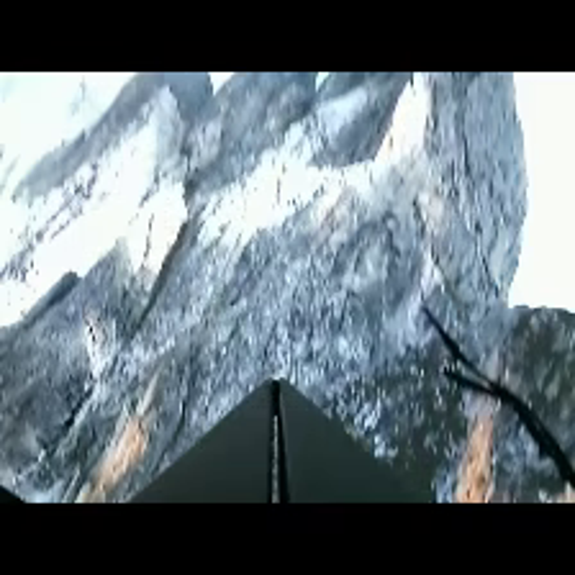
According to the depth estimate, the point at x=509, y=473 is 545 mm from the camera.
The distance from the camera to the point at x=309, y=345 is 621 mm.
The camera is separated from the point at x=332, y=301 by 628 mm.
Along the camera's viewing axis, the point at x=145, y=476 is 619 mm out.
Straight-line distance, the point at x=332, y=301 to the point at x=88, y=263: 298 mm.
